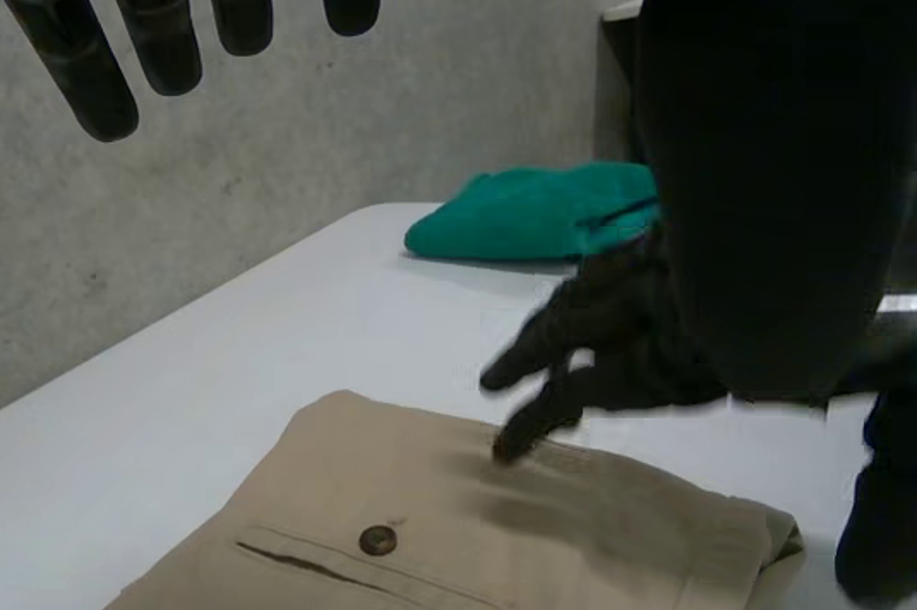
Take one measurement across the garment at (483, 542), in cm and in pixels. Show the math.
Physical span: about 29.1 cm
Opposite edges: (182, 542), (799, 542)
Span in pixels = 799 - 182 = 617 px
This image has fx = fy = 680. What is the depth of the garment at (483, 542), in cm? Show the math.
Depth = focal length * physical span / span in pixels = 680 * 29.1 / 617 = 32.1 cm
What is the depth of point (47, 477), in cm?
49.4
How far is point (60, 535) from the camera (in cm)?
42.2
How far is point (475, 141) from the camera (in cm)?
124.8
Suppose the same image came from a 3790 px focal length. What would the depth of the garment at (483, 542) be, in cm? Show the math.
Depth = focal length * physical span / span in pixels = 3790 * 29.1 / 617 = 178.8 cm
